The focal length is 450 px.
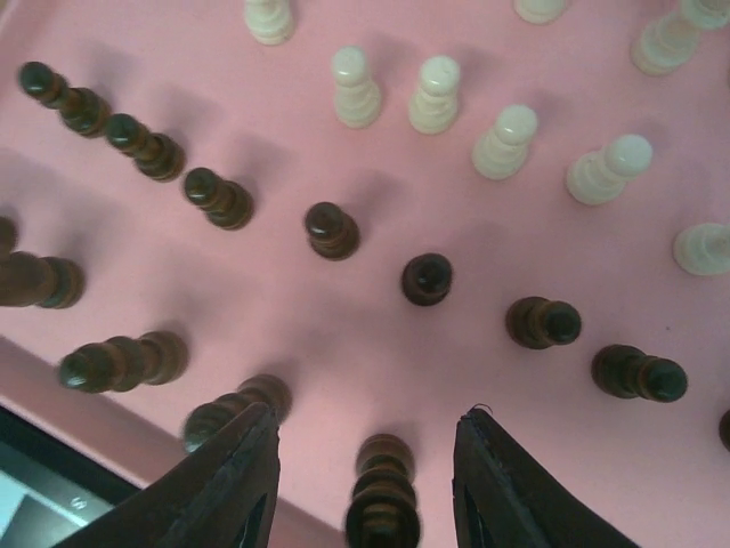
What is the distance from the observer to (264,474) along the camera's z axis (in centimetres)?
8.5

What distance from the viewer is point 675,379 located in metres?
0.109

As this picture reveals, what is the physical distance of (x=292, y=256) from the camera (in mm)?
145

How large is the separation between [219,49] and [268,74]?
20 mm

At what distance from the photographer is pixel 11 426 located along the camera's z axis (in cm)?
13.2

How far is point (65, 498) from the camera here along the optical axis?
128 mm

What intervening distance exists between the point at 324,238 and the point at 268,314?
38 millimetres

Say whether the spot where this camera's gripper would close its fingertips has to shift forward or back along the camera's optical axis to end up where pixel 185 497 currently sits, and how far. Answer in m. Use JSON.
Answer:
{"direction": "back", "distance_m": 0.039}

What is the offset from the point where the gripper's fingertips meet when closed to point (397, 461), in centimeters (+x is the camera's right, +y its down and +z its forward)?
(0.8, 1.8, 2.7)

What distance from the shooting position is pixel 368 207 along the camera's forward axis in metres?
0.145

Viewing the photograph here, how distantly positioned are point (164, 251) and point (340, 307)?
6.1cm

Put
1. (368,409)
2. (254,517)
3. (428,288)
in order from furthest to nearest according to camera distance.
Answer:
(368,409)
(428,288)
(254,517)

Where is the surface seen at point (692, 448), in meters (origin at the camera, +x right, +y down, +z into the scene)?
(0.098, 0.052, 0.132)

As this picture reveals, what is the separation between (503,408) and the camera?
0.136 metres

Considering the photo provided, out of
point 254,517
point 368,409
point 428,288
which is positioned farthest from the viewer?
point 368,409

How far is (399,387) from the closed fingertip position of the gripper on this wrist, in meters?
0.045

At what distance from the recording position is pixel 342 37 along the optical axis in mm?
152

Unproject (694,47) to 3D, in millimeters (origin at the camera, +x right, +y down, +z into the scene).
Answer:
(99, -68, 134)

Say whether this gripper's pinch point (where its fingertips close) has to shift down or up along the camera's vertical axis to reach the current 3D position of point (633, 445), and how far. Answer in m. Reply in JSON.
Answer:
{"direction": "down", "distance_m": 0.018}

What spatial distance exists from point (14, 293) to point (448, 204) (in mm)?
129

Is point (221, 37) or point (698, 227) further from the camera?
point (221, 37)

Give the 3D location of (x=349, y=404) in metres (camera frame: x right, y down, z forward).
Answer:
(-0.005, 0.041, 0.139)

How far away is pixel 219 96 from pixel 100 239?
0.063 metres

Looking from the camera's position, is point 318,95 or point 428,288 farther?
point 318,95

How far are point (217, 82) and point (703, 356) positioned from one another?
180mm

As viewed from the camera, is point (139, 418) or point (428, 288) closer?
point (428, 288)

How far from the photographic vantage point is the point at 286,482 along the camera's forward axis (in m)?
0.137
